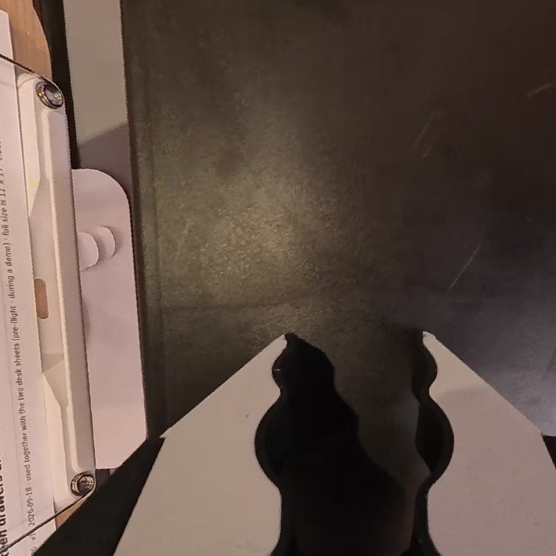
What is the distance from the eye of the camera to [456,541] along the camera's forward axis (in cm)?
6.2

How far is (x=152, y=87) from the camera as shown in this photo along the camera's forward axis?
17.5 cm

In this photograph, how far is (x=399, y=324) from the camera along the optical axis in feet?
0.490

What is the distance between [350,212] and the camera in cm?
15.8

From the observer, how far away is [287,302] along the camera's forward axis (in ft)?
0.515

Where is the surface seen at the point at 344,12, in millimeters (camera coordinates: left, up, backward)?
(-24, 77, -168)

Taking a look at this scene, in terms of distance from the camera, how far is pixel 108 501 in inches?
3.13

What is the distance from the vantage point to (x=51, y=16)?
436mm

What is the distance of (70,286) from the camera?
0.265 metres

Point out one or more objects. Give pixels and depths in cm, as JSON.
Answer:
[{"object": "black cabinet", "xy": [364, 132], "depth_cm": 16.1}]

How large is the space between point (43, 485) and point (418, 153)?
0.763 feet

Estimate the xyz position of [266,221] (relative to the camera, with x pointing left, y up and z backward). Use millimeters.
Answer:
(1, 15, -162)
